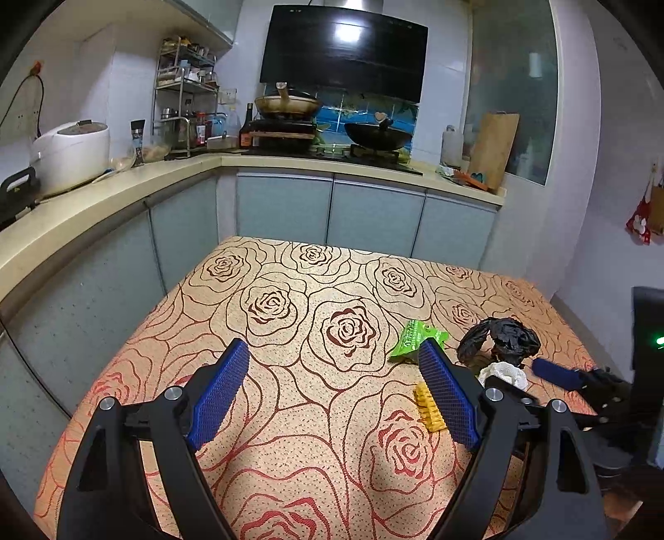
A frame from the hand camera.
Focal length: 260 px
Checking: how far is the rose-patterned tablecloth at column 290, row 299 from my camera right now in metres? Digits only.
0.315
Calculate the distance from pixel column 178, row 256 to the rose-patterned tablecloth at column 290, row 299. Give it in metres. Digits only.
0.513
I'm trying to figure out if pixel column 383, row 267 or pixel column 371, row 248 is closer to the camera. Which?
pixel column 383, row 267
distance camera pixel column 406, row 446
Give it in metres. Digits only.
0.163
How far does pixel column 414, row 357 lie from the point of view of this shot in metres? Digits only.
0.236
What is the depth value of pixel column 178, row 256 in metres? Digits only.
0.638
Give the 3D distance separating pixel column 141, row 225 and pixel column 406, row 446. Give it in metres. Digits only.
0.607
